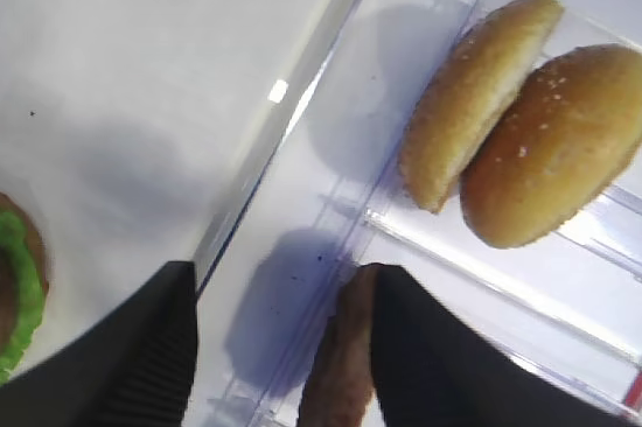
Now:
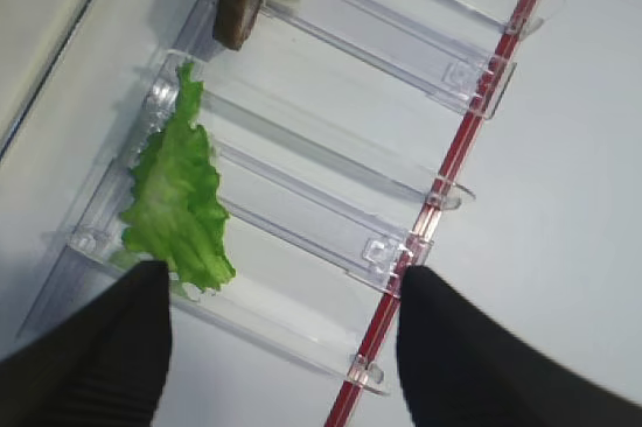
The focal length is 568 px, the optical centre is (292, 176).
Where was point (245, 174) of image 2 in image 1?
out of view
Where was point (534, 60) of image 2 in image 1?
out of view
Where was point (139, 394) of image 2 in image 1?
on the gripper
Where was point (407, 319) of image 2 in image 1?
on the gripper
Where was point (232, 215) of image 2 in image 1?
out of view
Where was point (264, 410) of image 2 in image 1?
out of view
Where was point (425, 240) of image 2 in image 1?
out of view
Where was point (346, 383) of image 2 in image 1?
out of view
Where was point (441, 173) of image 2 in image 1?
out of view
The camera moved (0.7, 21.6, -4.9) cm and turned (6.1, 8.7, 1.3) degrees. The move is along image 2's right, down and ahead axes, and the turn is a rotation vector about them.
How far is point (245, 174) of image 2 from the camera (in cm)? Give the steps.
In image 1: out of view, so can't triangulate
Depth by eye ≈ 33.0 cm
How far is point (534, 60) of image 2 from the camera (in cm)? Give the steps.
In image 1: out of view, so can't triangulate
Depth by eye ≈ 35.3 cm
